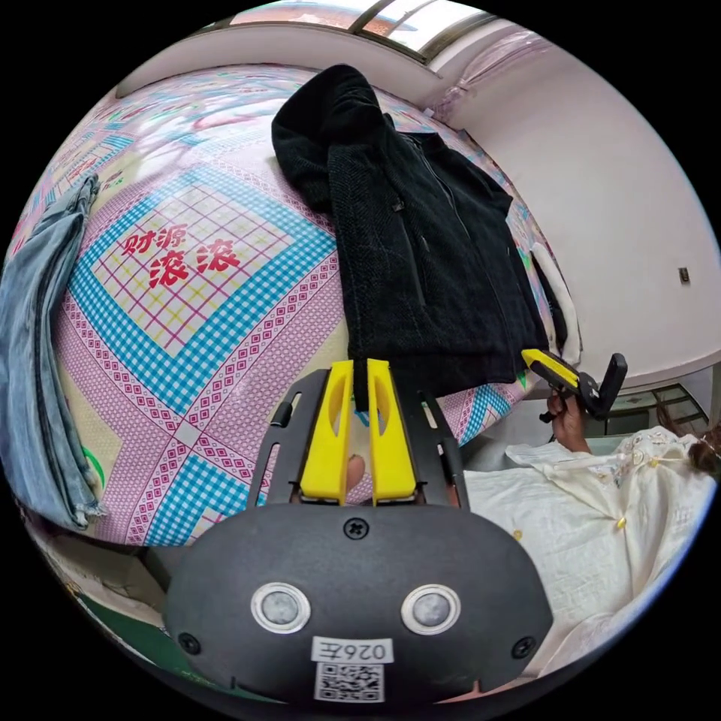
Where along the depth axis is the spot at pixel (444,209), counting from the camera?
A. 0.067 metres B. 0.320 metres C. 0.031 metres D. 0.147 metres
B.
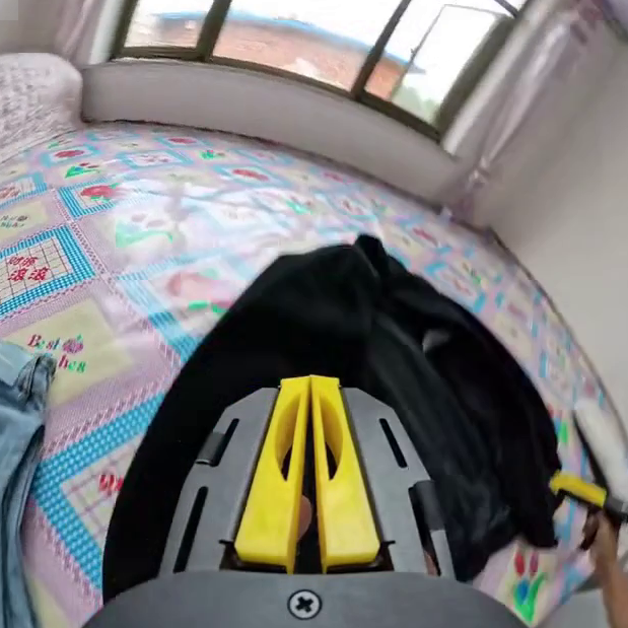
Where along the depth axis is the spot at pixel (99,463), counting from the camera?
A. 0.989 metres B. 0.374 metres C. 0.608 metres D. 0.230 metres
D.
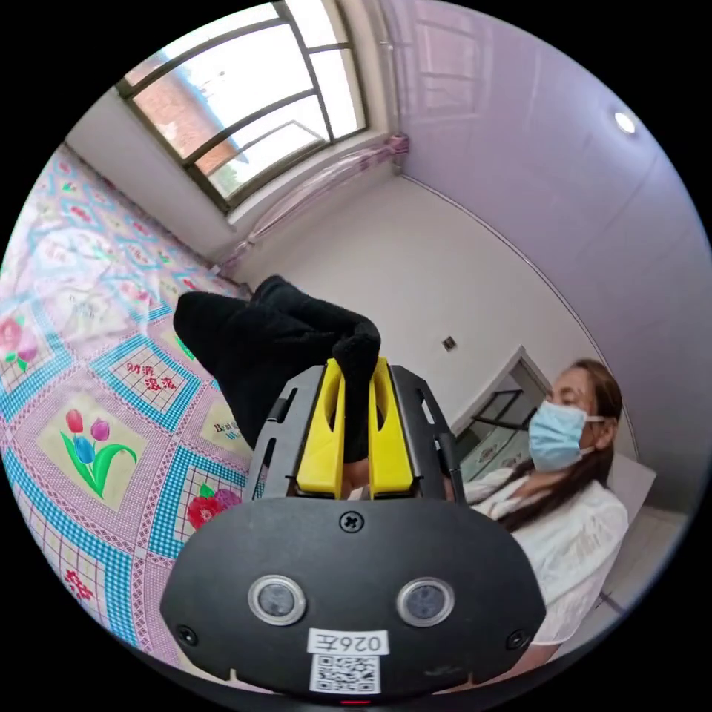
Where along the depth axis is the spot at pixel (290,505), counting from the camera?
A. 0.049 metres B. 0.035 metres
A.
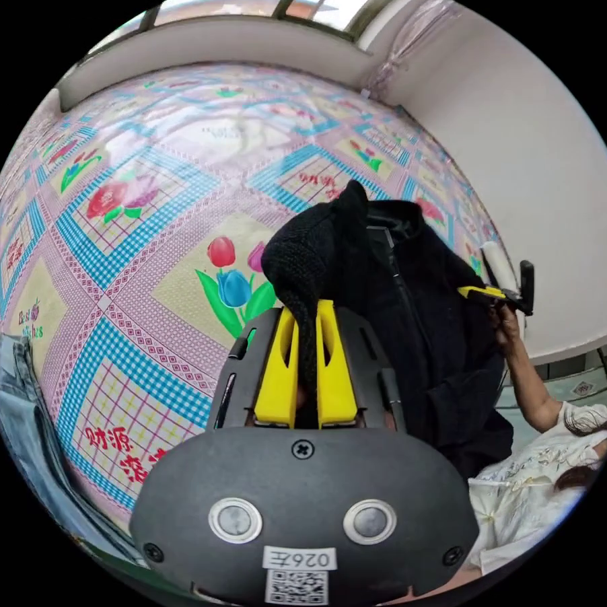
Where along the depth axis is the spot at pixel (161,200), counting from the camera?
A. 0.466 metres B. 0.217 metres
B.
